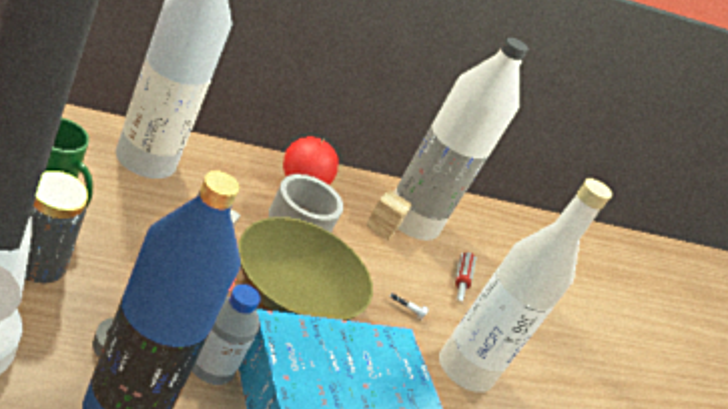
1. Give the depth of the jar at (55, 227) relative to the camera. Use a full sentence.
The photo places the jar at (55, 227) at a depth of 98.3 cm.
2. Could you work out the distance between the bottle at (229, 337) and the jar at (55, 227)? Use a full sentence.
Measured point to point, the bottle at (229, 337) and the jar at (55, 227) are 21.9 cm apart.
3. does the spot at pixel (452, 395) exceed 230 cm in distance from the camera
no
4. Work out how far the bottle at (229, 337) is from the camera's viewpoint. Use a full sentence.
The distance from the camera to the bottle at (229, 337) comes out to 99.5 cm.
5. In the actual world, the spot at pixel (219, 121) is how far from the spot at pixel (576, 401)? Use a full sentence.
Measured in 3D, the distance from the spot at pixel (219, 121) to the spot at pixel (576, 401) is 82.0 cm.
